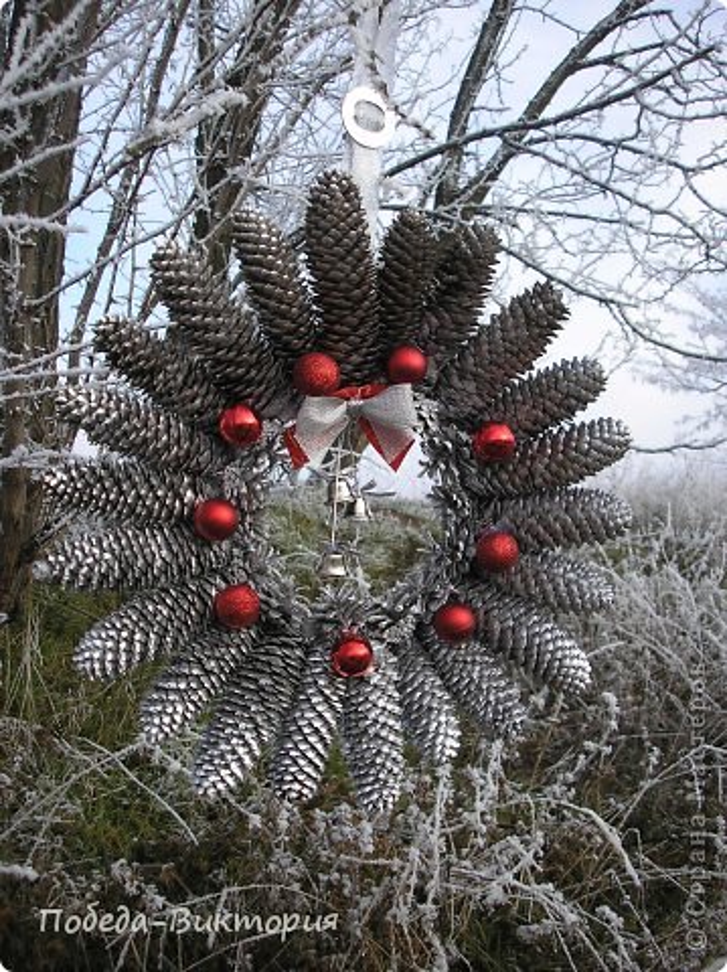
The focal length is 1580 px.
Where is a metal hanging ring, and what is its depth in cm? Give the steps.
Position in the image: (357, 126)
Edge pixels: (353, 88), (381, 146)
Size in pixels = sqrt((381 - 353)^2 + (146 - 88)^2) = 64 px
True size ≈ 4.2 cm
Depth = focal length * true size / size in pixels = 1580 * 4.2 / 64 = 103.7 cm
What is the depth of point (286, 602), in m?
1.014
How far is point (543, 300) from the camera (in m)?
1.005
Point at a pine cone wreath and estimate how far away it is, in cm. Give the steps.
Position in the image: (233, 458)
Edge pixels: (276, 786), (410, 215)
Size in pixels = sqrt((410 - 276)^2 + (786 - 215)^2) = 587 px
True size ≈ 37.1 cm
Depth = focal length * true size / size in pixels = 1580 * 37.1 / 587 = 99.9 cm
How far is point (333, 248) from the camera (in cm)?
96.7
